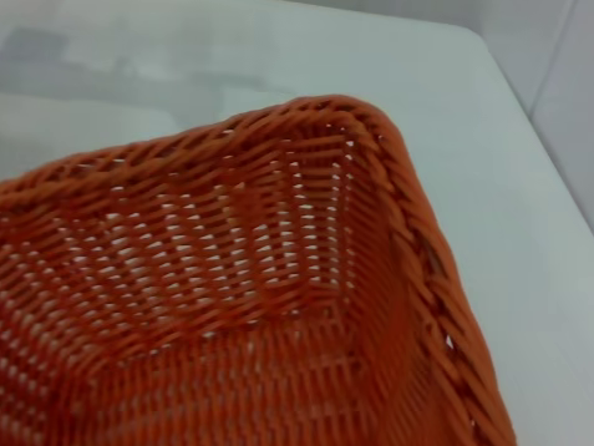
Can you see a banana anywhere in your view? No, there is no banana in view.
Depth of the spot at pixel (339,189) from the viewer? 38.7 cm.
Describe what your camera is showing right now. A reddish-orange woven basket with a braided rim fills the lower left of the view, and no objects are visible inside it. It is on a smooth, pale surface with faint reflections, with a light grey area beyond the surface's edge.
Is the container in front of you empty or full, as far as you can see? It looks empty.
